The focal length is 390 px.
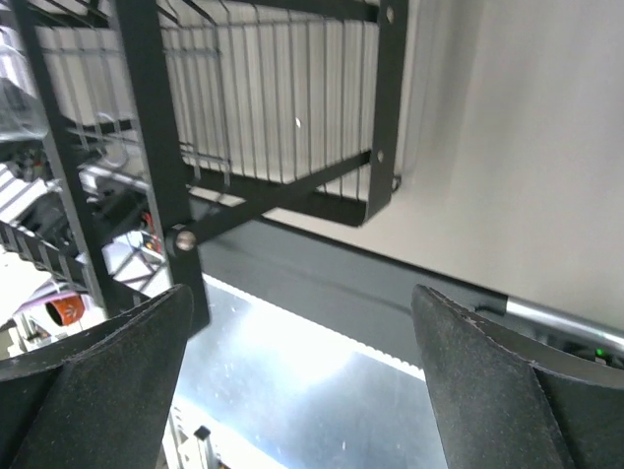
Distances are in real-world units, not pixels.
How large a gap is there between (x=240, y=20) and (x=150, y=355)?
0.351 metres

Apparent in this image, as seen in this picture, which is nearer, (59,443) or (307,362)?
(59,443)

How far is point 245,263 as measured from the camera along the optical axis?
51.9 cm

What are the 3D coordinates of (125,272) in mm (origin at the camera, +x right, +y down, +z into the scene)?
(-352, 72, 722)

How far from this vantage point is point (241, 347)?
0.602 metres

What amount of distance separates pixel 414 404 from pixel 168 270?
1.272 feet

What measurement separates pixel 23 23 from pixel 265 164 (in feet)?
0.769

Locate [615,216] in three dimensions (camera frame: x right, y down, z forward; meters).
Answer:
(0.220, -0.013, 0.277)

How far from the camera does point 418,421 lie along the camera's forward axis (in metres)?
0.456

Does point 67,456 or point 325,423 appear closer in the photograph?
point 67,456

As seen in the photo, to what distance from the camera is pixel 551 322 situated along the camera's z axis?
0.326 m

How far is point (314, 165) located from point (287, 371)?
12.59 inches

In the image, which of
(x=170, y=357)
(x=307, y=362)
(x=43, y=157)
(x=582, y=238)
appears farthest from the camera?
(x=307, y=362)

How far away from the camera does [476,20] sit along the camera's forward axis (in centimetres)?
27.7

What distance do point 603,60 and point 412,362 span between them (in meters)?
0.321

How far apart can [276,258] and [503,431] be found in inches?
16.26

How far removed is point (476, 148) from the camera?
1.018ft

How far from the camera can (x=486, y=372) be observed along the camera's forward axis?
0.288ft

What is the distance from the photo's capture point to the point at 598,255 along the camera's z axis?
29.2 cm

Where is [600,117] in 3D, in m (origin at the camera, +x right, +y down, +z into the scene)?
(0.196, -0.079, 0.261)

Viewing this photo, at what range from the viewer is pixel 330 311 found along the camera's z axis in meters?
0.467

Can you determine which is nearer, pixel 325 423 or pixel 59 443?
pixel 59 443

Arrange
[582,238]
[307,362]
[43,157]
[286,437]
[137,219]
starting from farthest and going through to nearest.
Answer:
[286,437], [137,219], [307,362], [43,157], [582,238]
